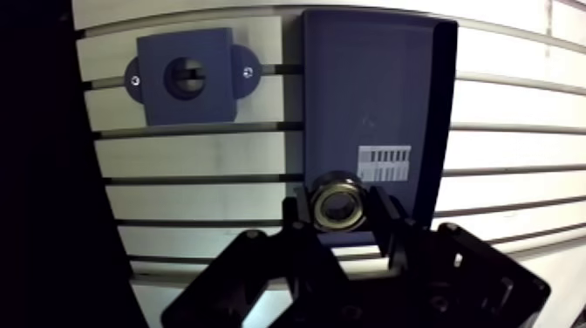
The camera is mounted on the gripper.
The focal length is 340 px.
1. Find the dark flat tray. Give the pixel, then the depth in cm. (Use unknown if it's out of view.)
(375, 95), 27.2 cm
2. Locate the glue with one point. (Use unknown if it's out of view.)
unknown
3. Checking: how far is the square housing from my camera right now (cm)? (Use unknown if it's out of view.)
26.2 cm
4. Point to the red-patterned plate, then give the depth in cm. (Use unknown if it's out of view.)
unknown
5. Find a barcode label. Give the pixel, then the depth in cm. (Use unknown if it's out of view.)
(384, 163), 29.8 cm
